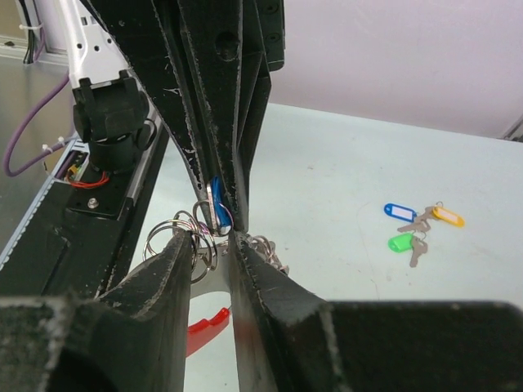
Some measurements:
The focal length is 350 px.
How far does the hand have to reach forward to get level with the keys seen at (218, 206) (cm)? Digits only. 0.5
